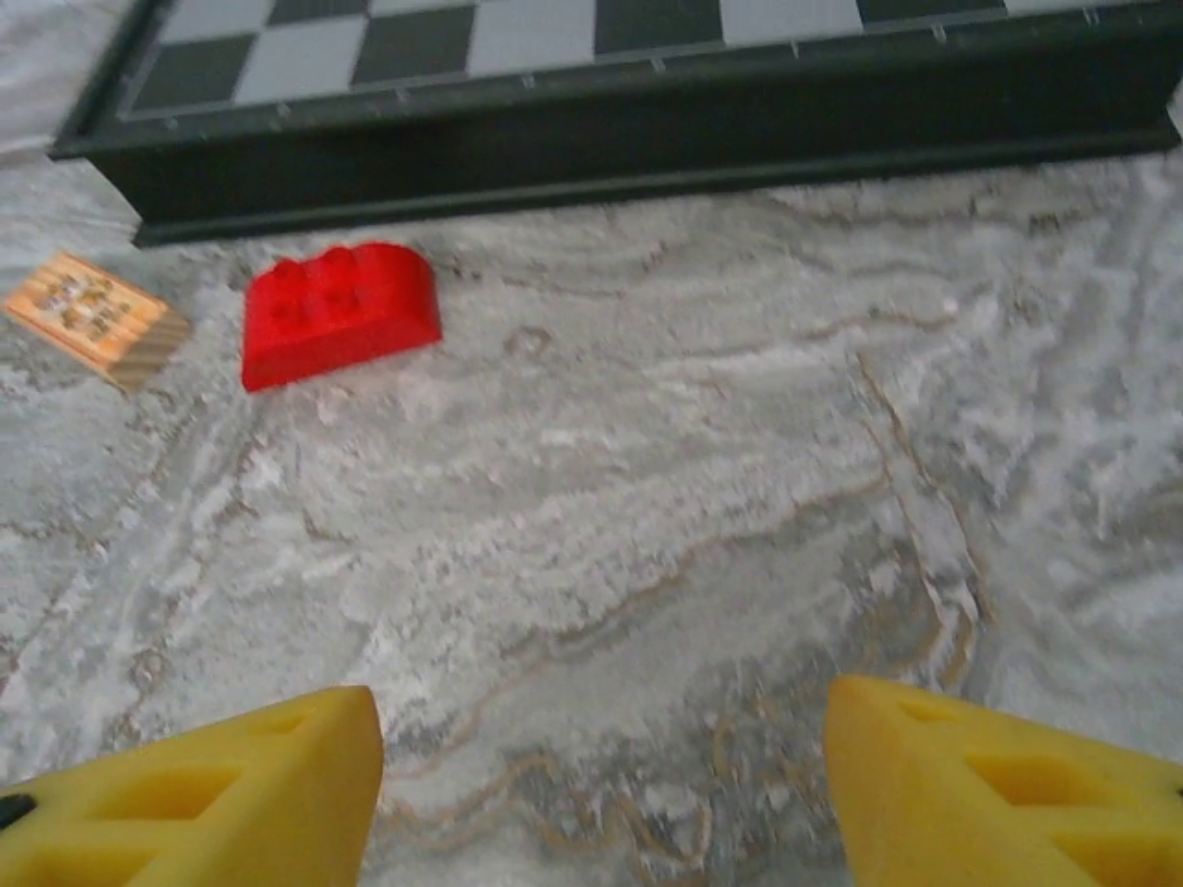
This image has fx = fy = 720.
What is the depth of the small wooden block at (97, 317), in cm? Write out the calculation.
Actual span: about 2.9 cm
Endpoints: (73, 356), (121, 281)
Span in pixels = sqrt((121 - 73)^2 + (356 - 281)^2) = 89 px
Depth = focal length * actual span / span in pixels = 720 * 2.9 / 89 = 23.5 cm
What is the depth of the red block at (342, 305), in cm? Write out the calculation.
Actual span: about 5.9 cm
Endpoints: (244, 332), (433, 281)
Span in pixels = sqrt((433 - 244)^2 + (332 - 281)^2) = 196 px
Depth = focal length * actual span / span in pixels = 720 * 5.9 / 196 = 21.7 cm
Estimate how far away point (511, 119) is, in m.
0.221
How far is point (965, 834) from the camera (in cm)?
6.0
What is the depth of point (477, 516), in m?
0.196
